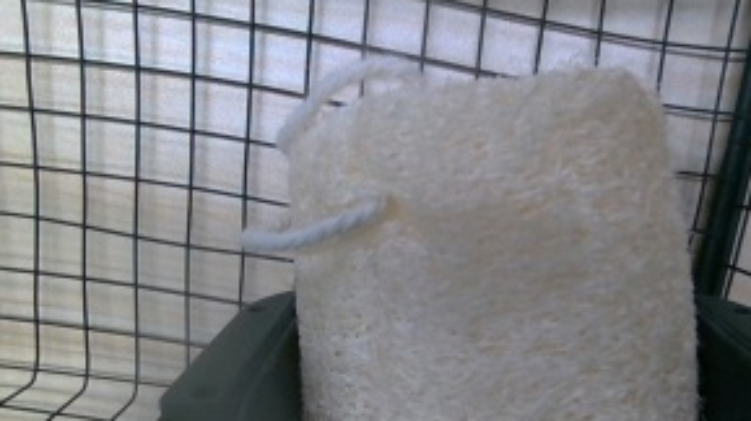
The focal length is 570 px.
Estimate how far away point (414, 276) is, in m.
0.07
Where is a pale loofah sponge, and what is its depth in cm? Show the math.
Pixel: (497, 310)
Edges: (303, 345), (693, 336)
Apparent span = √((693 − 303)² + (345 − 336)²) = 390 px
Real span ≈ 5.3 cm
Distance = focal length × real span ÷ apparent span = 570 × 5.3 ÷ 390 = 7.7 cm
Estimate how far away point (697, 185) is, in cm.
12.7
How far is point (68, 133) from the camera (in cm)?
13.4
